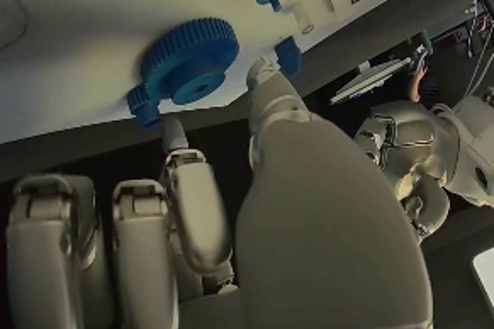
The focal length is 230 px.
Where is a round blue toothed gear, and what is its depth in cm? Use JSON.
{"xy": [189, 61], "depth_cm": 11.6}
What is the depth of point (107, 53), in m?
0.09
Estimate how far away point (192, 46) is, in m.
0.11
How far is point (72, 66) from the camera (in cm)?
8.5
